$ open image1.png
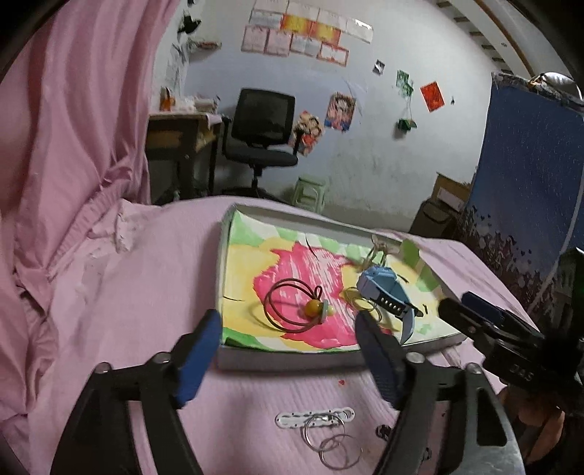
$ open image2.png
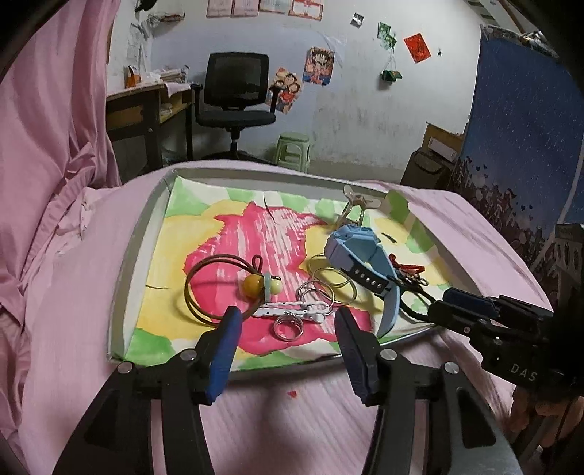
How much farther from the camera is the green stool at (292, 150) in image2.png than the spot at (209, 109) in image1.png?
43.4 centimetres.

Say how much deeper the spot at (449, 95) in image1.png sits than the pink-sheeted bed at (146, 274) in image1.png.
About 144.6 centimetres.

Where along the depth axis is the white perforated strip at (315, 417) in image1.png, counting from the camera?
About 13.2 centimetres.

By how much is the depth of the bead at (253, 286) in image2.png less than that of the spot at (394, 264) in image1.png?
22.5 centimetres.

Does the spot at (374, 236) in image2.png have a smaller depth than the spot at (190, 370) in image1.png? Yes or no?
No.

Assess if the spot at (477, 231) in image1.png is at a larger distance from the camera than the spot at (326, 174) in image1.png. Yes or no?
No.

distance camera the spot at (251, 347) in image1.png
About 13.3 centimetres.

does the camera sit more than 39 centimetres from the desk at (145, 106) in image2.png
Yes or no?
Yes.

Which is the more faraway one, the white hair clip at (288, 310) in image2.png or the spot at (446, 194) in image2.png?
The spot at (446, 194) in image2.png.

